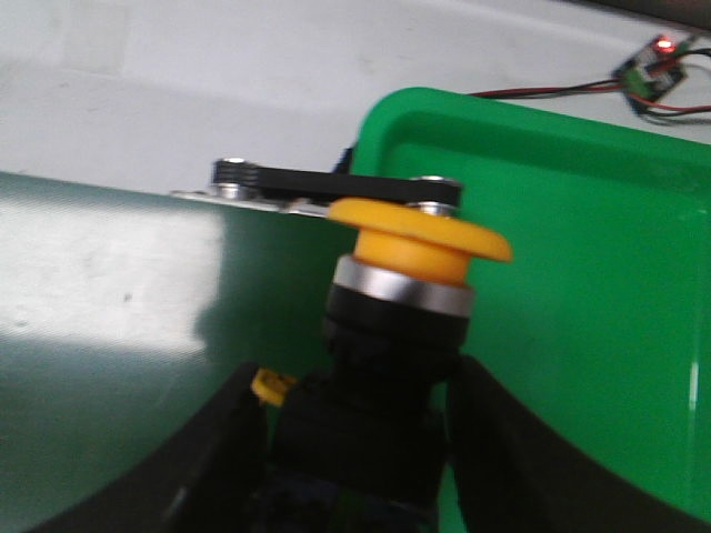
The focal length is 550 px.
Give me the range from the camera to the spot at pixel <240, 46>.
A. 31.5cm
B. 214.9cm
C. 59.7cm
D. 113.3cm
A

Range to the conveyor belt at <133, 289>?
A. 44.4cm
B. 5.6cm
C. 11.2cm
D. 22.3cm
D

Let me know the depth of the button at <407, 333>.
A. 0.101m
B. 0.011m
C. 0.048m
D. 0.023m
A

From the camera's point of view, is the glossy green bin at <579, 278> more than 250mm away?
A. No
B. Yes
B

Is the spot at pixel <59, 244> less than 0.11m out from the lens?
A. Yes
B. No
B

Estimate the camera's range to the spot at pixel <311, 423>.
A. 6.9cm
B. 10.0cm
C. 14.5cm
B

